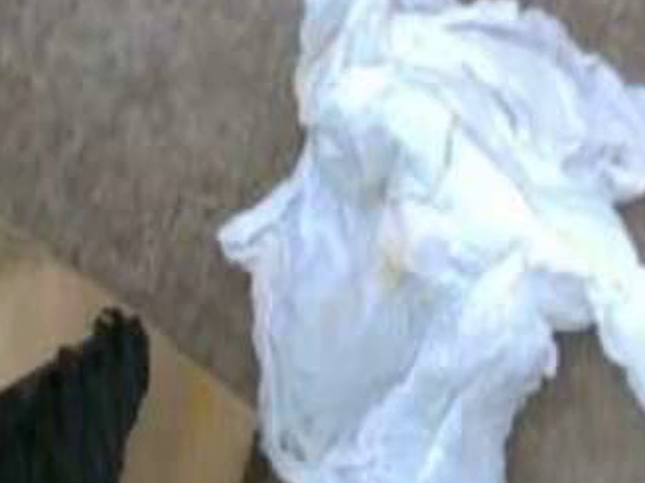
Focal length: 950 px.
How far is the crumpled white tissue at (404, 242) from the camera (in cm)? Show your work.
Actual size ≈ 10.0 cm
Endpoints: (254, 342), (644, 85)
Size in the image = √((644 - 254)² + (342 - 85)²) = 467 px
Depth = focal length × actual size / size in the image = 950 × 10.0 / 467 = 20.3 cm
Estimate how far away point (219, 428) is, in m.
0.217
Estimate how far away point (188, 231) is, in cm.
25.1
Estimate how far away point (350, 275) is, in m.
0.211
